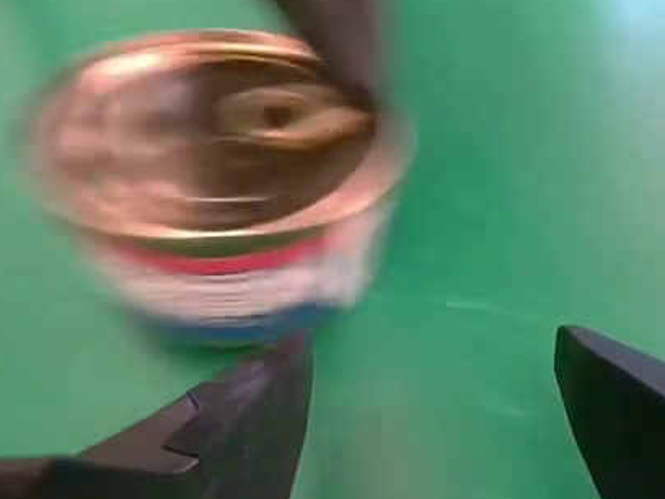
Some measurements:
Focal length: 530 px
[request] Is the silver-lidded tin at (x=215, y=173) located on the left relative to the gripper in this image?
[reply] Yep.
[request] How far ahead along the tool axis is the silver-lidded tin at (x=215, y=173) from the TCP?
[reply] 3.3 centimetres.
